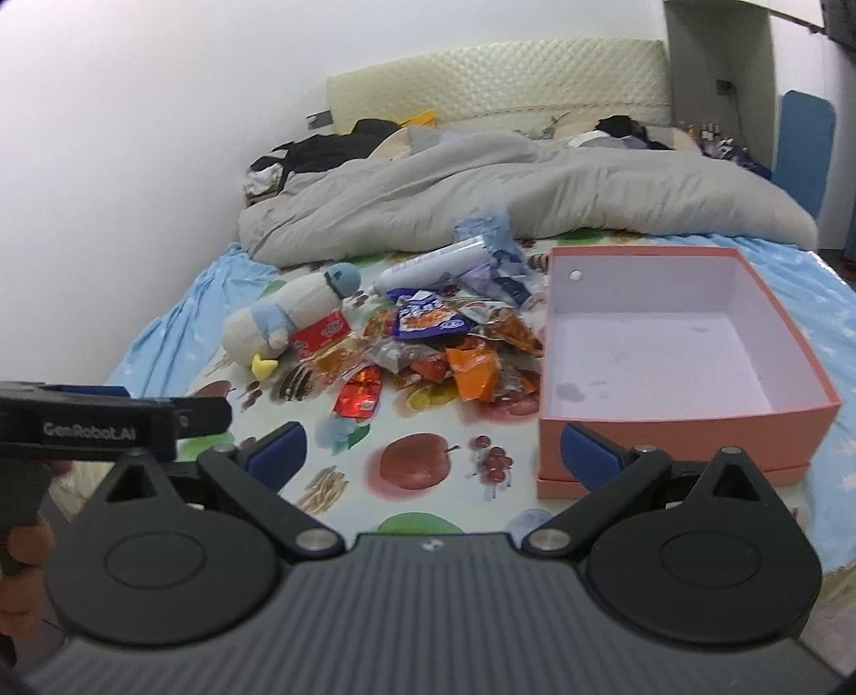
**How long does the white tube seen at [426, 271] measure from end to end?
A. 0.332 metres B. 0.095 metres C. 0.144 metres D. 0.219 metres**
D.

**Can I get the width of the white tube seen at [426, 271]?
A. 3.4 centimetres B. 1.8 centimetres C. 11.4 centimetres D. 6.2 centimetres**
D.

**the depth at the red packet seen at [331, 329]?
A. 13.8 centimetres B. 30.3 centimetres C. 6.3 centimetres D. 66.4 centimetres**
D.

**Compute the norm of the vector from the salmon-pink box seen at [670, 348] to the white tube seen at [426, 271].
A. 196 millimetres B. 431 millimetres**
B.

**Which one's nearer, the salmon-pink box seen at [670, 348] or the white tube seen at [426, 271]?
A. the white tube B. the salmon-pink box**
B.

